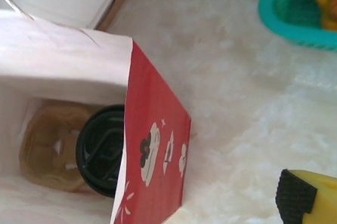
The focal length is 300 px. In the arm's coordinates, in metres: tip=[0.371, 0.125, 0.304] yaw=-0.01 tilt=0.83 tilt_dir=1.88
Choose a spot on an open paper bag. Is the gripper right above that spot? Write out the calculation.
Open paper bag: pixel (152, 138)
Where the gripper would land: (210, 175)
Error right in the image ~ -0.020 m
Error up in the image ~ 0.026 m
Image right, in the arm's axes = (cos(yaw), sin(yaw)) = (cos(-0.01), sin(-0.01)) = (1.000, -0.010)
Image up, in the arm's axes = (-sin(yaw), cos(yaw)) = (0.010, 1.000)
Move = error right * image right + error up * image up = -0.020 * (1.000, -0.010) + 0.026 * (0.010, 1.000) = (-0.020, 0.026) m
Target = tip + move = (0.371, 0.125) + (-0.020, 0.026) = (0.351, 0.151) m
Length of the move = sqrt((-0.020)**2 + 0.026**2) = 0.033 m
Lined up (within 0.02 m)? 0.033 >= 0.02, so no
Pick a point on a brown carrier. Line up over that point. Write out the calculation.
Brown carrier: pixel (50, 146)
Where the gripper would land: (210, 175)
Error right in the image ~ -0.215 m
Error up in the image ~ 0.039 m
Image right, in the arm's axes = (cos(yaw), sin(yaw)) = (cos(-0.01), sin(-0.01)) = (1.000, -0.010)
Image up, in the arm's axes = (-sin(yaw), cos(yaw)) = (0.010, 1.000)
Move = error right * image right + error up * image up = -0.215 * (1.000, -0.010) + 0.039 * (0.010, 1.000) = (-0.215, 0.041) m
Target = tip + move = (0.371, 0.125) + (-0.215, 0.041) = (0.156, 0.166) m
Length of the move = sqrt((-0.215)**2 + 0.041**2) = 0.219 m
Lined up before moving (within 0.02 m)? 0.219 >= 0.02, so no
